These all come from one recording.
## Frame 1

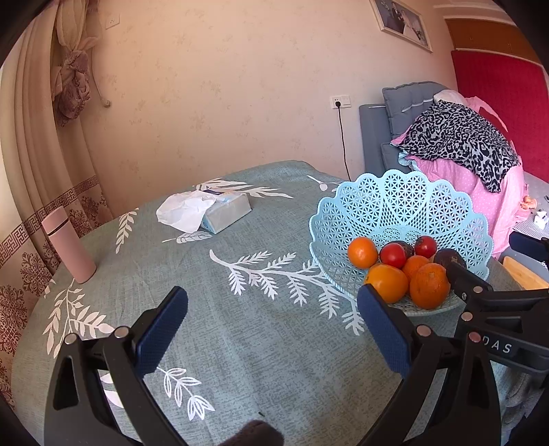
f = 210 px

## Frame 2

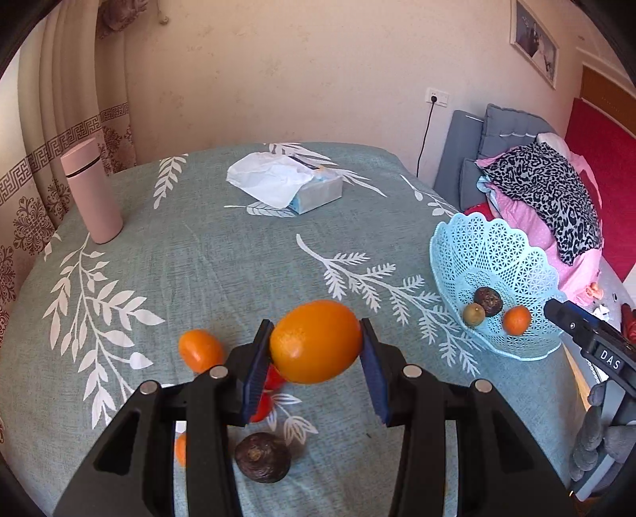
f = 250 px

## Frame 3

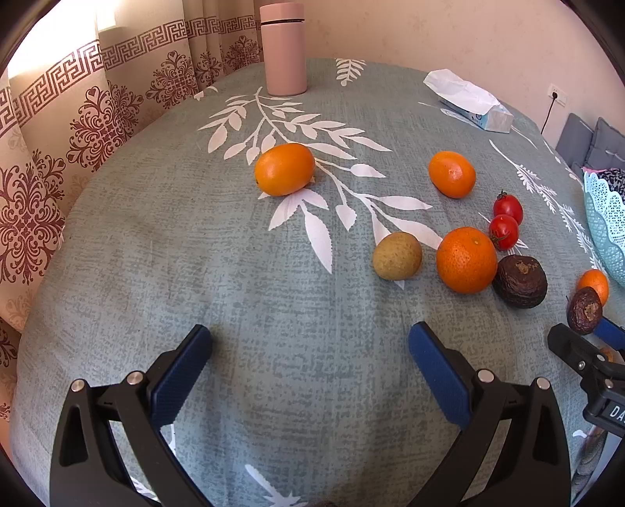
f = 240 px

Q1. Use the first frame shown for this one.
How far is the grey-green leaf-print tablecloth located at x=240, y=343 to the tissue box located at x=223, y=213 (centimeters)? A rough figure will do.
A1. 24 cm

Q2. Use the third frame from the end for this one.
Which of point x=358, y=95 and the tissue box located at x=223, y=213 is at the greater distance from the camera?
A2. Point x=358, y=95

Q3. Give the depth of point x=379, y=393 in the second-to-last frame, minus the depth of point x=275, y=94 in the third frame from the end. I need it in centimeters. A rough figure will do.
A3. -98 cm

